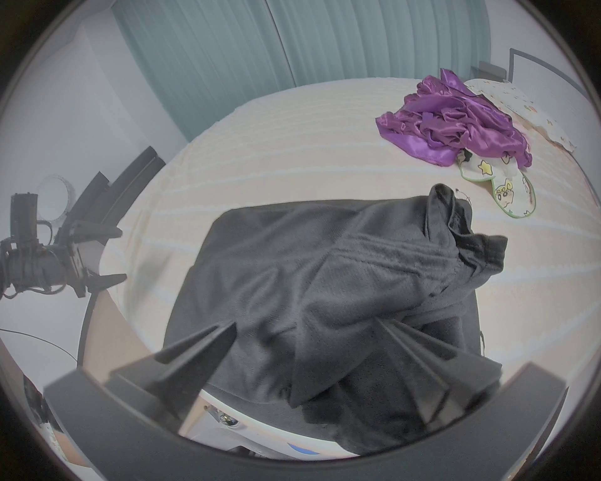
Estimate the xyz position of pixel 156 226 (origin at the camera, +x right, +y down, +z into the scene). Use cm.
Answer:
(-32.7, -3.2, 29.3)

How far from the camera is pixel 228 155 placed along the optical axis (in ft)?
1.203

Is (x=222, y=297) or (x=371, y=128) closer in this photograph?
(x=222, y=297)

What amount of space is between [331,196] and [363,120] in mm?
268

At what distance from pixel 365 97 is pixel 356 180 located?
1.581 feet

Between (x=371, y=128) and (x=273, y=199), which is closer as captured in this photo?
(x=273, y=199)

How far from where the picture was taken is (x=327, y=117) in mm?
352

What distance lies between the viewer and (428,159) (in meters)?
0.184

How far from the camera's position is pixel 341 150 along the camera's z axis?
0.818 feet

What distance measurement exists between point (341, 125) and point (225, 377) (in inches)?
17.68

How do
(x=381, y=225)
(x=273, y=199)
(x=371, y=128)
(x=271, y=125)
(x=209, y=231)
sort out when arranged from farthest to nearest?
(x=271, y=125) → (x=371, y=128) → (x=273, y=199) → (x=209, y=231) → (x=381, y=225)

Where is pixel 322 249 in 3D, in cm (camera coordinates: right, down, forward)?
(1.9, 0.7, 13.5)

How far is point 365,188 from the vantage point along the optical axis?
19.0 cm

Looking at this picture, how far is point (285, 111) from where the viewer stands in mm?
486

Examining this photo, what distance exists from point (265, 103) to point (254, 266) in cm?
96.4

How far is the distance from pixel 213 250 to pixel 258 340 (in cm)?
11.6

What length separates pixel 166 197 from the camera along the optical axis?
0.359 metres

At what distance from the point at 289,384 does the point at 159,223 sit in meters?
0.397

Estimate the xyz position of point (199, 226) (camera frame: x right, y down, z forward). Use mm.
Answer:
(-163, -24, 237)

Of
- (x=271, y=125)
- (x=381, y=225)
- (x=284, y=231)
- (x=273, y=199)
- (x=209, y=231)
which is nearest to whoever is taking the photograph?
(x=381, y=225)

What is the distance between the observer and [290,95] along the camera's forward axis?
70.9cm

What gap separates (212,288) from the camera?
5.76 inches

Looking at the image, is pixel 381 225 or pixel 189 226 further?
pixel 189 226
